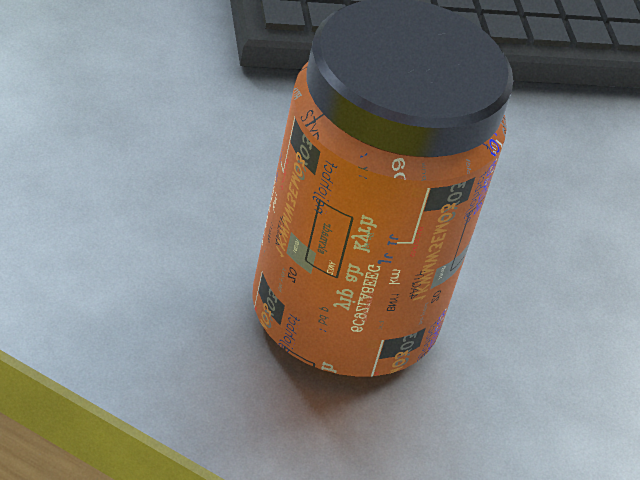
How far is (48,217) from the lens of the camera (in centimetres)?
54.3

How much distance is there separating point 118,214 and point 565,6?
231 millimetres

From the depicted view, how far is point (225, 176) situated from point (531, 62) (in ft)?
0.486

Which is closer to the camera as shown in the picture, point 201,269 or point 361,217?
point 361,217

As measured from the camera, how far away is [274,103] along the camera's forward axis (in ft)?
2.004

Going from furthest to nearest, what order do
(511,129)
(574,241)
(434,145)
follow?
(511,129) → (574,241) → (434,145)

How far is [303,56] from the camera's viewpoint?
62.2 cm

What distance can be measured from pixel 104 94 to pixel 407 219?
18.4cm

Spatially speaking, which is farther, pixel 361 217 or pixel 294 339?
pixel 294 339

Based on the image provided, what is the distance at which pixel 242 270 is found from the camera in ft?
1.776

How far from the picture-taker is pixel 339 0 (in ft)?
2.100

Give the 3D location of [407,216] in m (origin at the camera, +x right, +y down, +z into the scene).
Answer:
(0.026, -0.007, 0.457)

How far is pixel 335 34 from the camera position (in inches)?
18.01

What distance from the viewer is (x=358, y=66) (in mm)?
448

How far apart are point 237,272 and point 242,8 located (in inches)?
5.45

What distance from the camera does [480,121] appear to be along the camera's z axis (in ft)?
1.455

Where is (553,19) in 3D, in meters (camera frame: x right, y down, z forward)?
(0.100, -0.094, 0.657)

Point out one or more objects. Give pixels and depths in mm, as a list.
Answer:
- jar (380, 184): 449 mm
